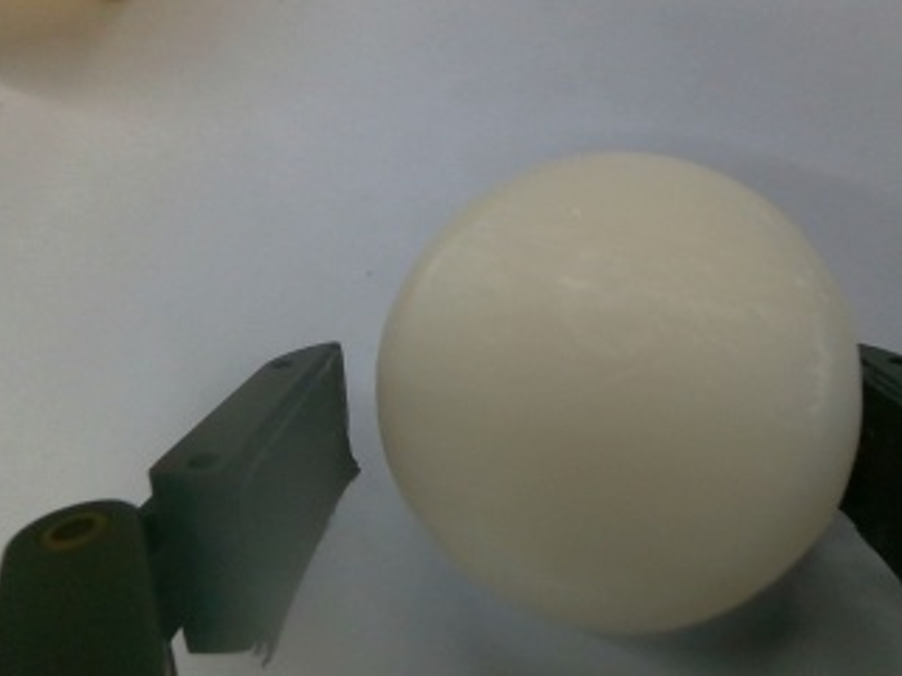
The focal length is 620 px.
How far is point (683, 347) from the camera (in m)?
0.068
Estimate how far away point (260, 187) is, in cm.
13.5
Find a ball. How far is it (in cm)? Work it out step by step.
Location: (618, 387)
Edge pixels: (482, 197), (761, 587)
Span in the image = sqrt((761 - 482)**2 + (587 - 197)**2) = 480 px
True span ~ 5.6 cm
Depth = focal length * true span / span in the image = 620 * 5.6 / 480 = 7.2 cm
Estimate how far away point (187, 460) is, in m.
0.065
